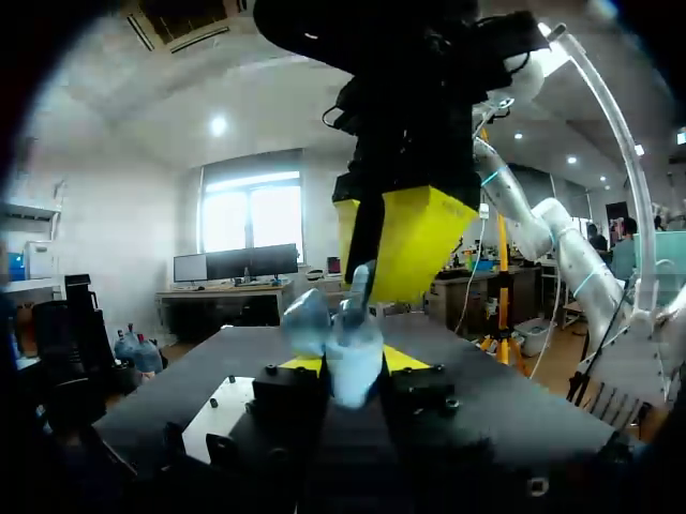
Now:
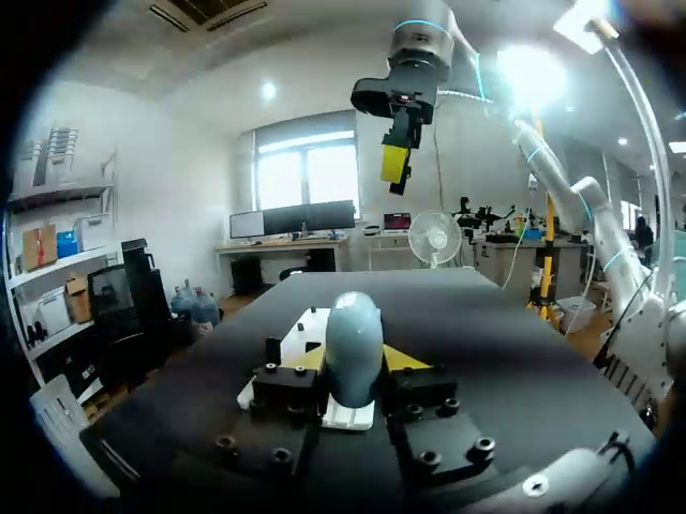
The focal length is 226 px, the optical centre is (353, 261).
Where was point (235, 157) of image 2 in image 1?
[182, 195]
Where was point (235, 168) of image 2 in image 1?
[181, 207]
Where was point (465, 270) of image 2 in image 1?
[415, 314]
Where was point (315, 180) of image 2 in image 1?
[259, 223]
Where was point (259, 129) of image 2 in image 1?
[208, 166]
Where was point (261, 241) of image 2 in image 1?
[203, 286]
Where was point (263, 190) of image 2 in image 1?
[207, 231]
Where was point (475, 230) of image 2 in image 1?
hidden
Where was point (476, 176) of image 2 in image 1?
hidden
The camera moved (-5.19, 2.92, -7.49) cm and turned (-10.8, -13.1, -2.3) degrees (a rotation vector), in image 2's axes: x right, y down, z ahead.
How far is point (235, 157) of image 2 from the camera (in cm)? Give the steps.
Match in image 1: (182, 195)
Lens distortion: too large to triangulate
Depth: about 285.7 cm
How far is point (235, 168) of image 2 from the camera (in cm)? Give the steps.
Match in image 1: (181, 207)
Lens distortion: too large to triangulate
Depth: about 288.8 cm
